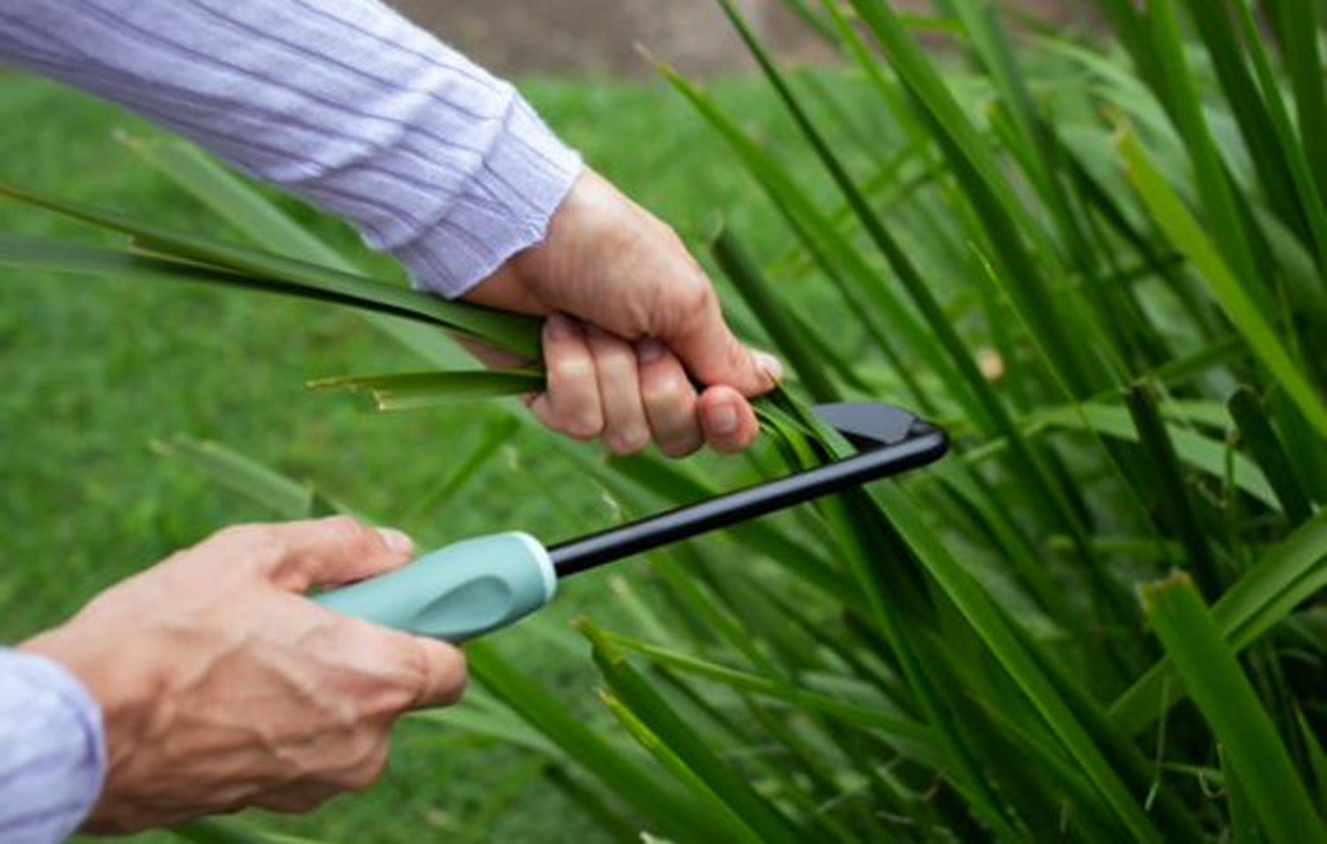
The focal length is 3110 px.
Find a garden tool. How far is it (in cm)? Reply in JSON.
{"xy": [536, 568], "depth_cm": 100.7}
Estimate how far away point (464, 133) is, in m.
1.095
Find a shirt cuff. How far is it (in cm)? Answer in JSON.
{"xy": [496, 207], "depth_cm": 110.0}
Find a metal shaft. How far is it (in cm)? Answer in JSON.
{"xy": [747, 501], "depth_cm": 105.8}
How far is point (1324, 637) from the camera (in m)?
1.275
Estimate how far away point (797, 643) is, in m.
1.379
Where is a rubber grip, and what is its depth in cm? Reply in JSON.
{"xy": [455, 590], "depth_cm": 100.6}
